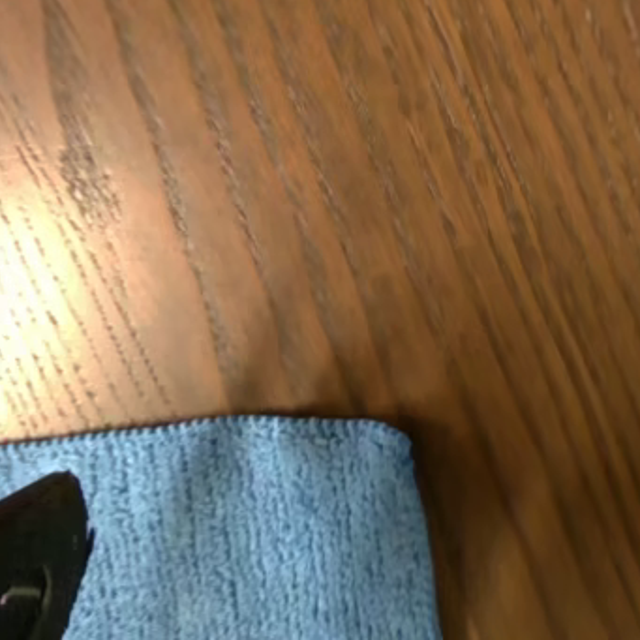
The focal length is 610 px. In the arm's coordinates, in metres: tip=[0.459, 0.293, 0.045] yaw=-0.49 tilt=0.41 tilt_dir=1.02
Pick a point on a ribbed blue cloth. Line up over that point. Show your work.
Ribbed blue cloth: at (258, 518)
Where the gripper would land: (356, 443)
Error right in the picture: about -0.024 m
Error up in the picture: about -0.019 m
Picture right, in the arm's axes = (cos(yaw), sin(yaw)) = (cos(-0.49), sin(-0.49)) = (0.882, -0.471)
Picture up, in the arm's axes = (-sin(yaw), cos(yaw)) = (0.471, 0.882)
Move = error right * picture right + error up * picture up = -0.024 * (0.882, -0.471) + (-0.019) * (0.471, 0.882) = (-0.030, -0.005) m
New position = tip + move = (0.459, 0.293) + (-0.030, -0.005) = (0.429, 0.288) m
Distance to move = sqrt((-0.030)^2 + (-0.005)^2) = 0.030 m
Lined up to begin with (within 0.02 m)? 0.030 >= 0.02, so no
